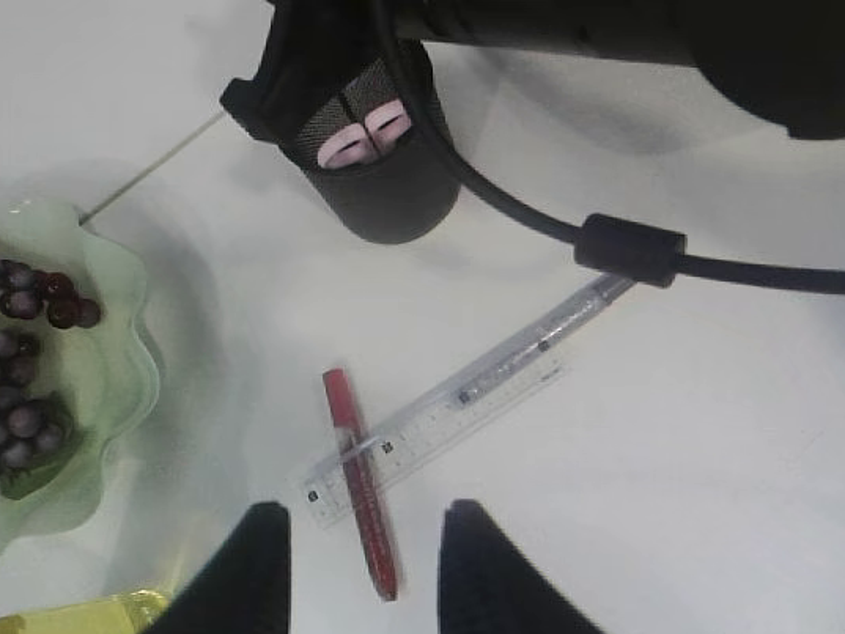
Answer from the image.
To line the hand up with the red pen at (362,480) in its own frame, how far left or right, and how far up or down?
Right 0.004 m, down 0.147 m

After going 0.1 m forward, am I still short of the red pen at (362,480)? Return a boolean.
True

